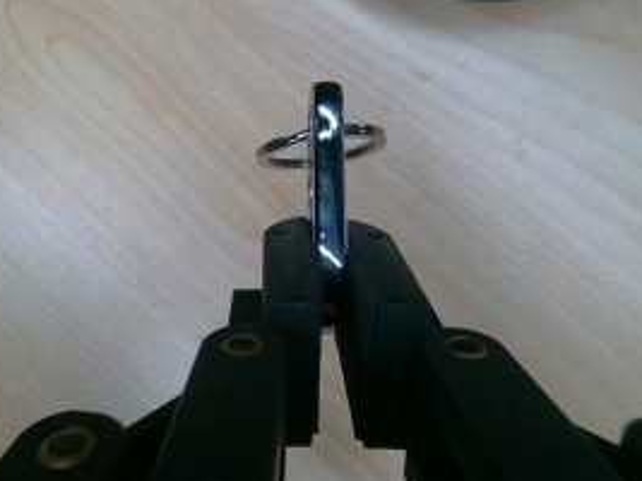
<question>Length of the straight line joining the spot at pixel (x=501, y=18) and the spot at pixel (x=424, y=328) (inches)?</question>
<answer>5.6 inches.</answer>
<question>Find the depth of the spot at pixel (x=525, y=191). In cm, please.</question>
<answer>18.2 centimetres.</answer>
